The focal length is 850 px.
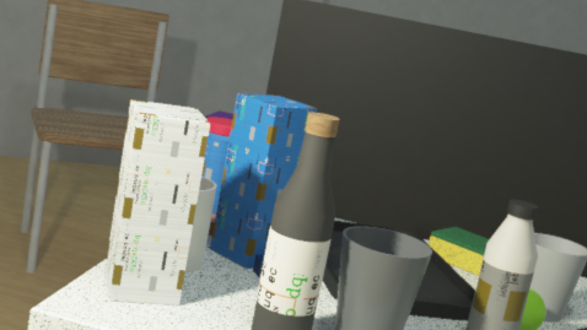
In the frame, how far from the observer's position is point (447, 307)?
99.6 cm

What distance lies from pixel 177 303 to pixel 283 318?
13.1cm

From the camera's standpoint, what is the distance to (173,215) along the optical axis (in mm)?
860

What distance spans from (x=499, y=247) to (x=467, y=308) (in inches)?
5.54

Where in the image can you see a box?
(257, 173)

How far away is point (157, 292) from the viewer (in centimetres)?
87.7

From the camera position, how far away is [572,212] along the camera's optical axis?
62.88 inches

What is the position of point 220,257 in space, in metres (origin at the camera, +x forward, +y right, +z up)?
(1.061, -0.091, -0.115)

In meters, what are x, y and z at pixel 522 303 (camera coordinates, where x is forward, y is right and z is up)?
(0.898, 0.240, -0.146)

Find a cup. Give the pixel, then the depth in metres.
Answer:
[377,290], 0.823 metres

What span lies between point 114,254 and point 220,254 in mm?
217

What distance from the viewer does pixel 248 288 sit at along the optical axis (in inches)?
38.33

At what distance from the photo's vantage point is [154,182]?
2.774 feet

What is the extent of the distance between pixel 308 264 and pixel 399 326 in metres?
0.12

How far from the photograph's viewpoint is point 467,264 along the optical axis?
3.923 ft

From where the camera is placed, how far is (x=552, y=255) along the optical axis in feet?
3.39
